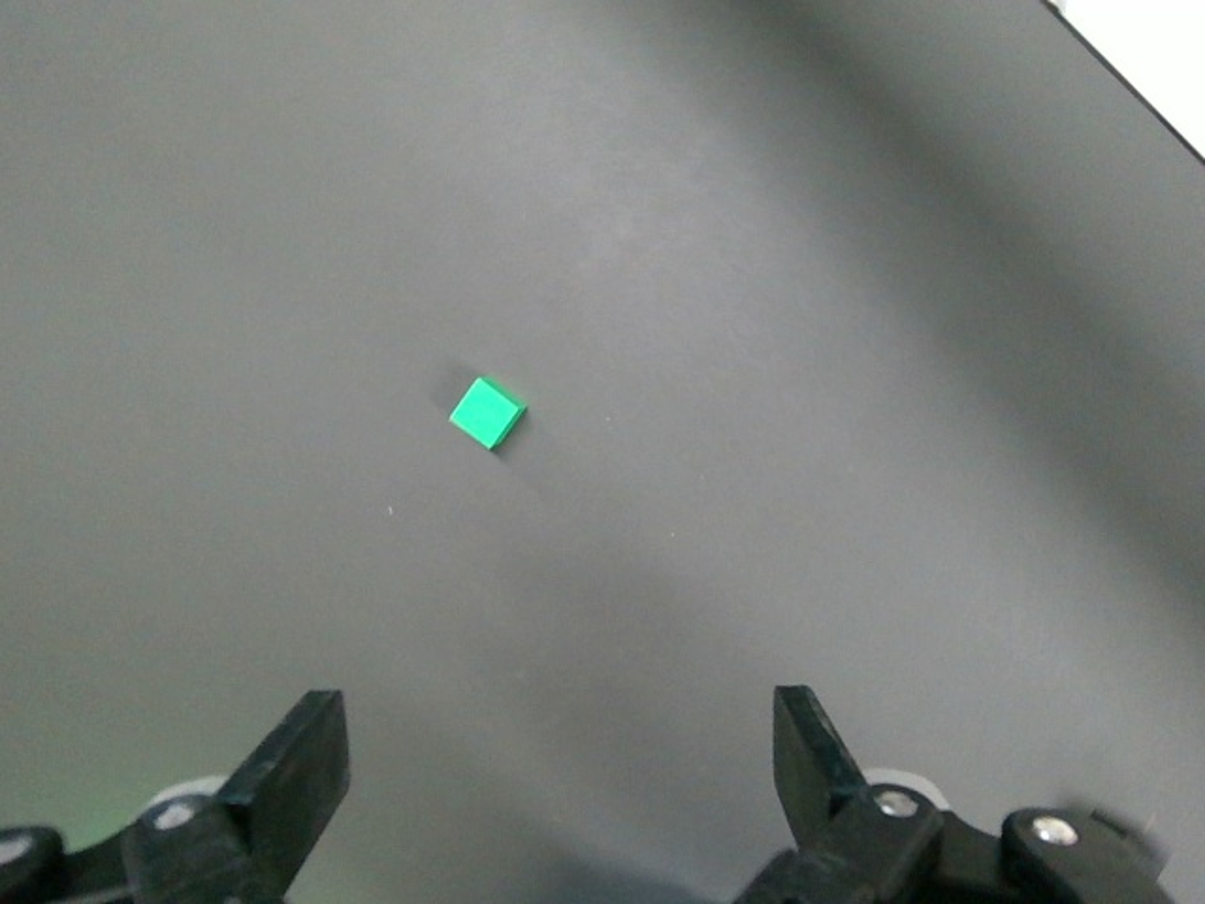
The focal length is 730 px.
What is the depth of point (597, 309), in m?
0.524
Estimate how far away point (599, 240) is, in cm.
51.8
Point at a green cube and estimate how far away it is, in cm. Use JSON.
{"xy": [486, 413], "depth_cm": 51.8}
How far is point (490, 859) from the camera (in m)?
0.588
